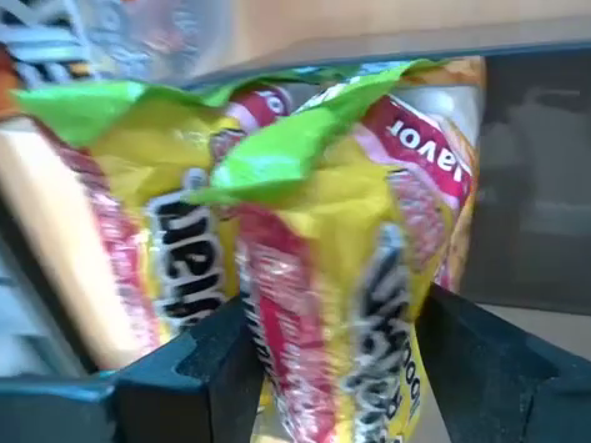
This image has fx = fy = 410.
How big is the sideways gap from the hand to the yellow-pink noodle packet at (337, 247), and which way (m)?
0.004 meters to the left
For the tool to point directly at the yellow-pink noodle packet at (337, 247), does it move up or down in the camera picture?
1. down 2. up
2
